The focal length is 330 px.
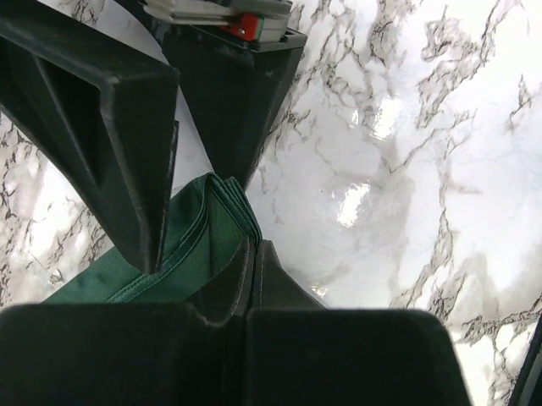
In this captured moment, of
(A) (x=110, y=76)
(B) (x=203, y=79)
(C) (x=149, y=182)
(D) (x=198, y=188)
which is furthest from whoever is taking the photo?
(D) (x=198, y=188)

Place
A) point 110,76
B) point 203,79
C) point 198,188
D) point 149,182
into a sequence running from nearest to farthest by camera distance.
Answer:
point 110,76 → point 149,182 → point 203,79 → point 198,188

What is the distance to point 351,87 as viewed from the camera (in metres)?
0.19

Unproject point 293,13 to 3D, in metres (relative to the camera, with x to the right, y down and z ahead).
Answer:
(0.012, -0.113, 0.192)

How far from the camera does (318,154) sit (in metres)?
0.19

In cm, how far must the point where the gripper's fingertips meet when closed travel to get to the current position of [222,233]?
4.1

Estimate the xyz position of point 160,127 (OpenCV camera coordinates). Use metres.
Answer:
(-0.029, -0.021, 0.085)

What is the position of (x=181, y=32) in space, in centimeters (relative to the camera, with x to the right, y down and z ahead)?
(-4.3, -8.2, 15.4)

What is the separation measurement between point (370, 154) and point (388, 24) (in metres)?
0.08

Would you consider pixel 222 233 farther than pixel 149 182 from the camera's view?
Yes

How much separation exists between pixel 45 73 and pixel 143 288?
122 mm

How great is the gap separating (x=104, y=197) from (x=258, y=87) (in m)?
0.08

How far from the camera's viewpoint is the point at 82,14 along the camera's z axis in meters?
0.18

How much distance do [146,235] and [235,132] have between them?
0.08 m

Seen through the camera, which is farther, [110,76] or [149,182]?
[149,182]

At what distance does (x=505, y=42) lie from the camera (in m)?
0.20

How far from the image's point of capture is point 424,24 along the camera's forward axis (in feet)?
0.65

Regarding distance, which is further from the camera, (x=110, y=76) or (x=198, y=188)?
(x=198, y=188)

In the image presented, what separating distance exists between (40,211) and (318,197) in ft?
0.51

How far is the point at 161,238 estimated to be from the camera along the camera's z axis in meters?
0.12

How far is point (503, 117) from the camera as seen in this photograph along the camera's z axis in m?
0.20

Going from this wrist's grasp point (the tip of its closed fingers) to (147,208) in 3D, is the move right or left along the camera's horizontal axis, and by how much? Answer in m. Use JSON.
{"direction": "left", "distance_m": 0.032}

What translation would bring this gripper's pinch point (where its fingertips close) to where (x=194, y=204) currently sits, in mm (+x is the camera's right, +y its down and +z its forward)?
(-37, -20, 35)

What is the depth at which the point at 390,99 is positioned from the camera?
196 mm

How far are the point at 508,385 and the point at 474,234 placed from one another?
0.311ft

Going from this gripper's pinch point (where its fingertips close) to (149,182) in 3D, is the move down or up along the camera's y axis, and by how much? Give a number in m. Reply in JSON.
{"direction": "up", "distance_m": 0.026}

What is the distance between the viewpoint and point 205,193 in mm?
181
